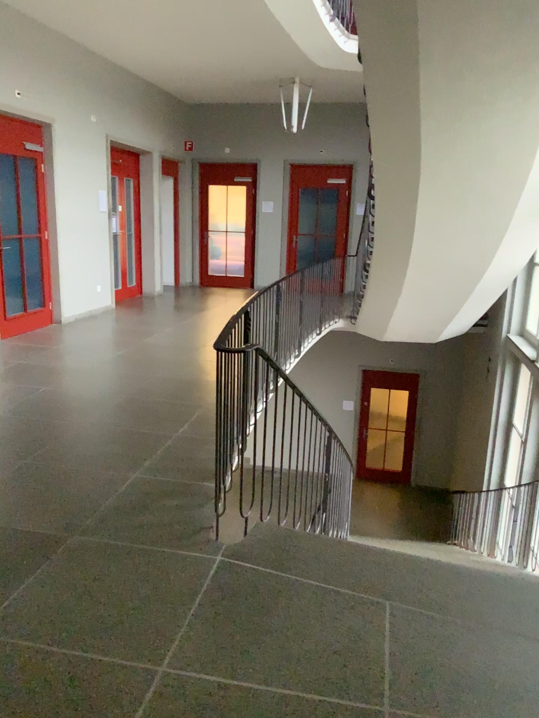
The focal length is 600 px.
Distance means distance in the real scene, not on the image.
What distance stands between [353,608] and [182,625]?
646mm

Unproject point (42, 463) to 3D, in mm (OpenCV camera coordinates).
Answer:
(-1314, 649, 3465)

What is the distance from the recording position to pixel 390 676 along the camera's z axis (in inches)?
76.5

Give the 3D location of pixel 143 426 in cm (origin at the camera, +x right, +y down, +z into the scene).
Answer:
(-86, 51, 408)

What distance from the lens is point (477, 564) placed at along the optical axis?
2.63 m

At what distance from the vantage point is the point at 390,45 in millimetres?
3506

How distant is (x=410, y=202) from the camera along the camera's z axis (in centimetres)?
464

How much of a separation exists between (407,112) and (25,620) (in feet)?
11.8

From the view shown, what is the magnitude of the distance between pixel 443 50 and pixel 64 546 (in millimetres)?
3297

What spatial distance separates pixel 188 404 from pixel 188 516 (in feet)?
5.57

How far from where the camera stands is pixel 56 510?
2924 mm

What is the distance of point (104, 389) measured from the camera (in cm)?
484

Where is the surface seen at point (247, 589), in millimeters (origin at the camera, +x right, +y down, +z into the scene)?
(-85, 946, 2371)

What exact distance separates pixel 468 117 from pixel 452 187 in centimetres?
75

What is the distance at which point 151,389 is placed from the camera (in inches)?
192

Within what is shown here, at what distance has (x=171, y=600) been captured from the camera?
2281 mm

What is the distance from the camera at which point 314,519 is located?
13.1 feet

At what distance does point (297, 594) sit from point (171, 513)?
0.85 metres
